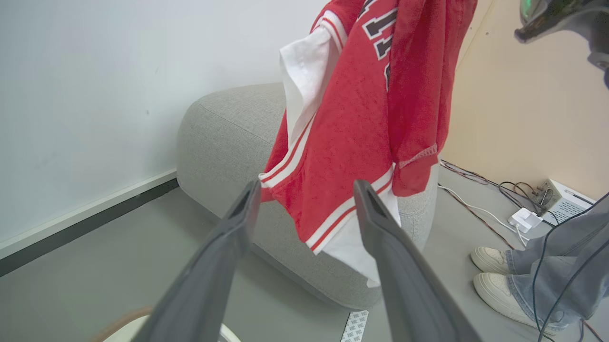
The z-distance from the camera to the small white box at pixel (561, 199) is 100.5 centimeters.
In the comparison between the hanging garment at pixel (362, 142) and the point at (338, 287), the closer to the camera is the hanging garment at pixel (362, 142).
Given the point at (481, 257) and the point at (142, 37), the farther one from the lens is the point at (481, 257).
The estimated depth of the point at (124, 68) from the camera is 42.6 centimeters.
Relative to the camera, the point at (79, 279) sits at a depth of 42.1 centimeters.
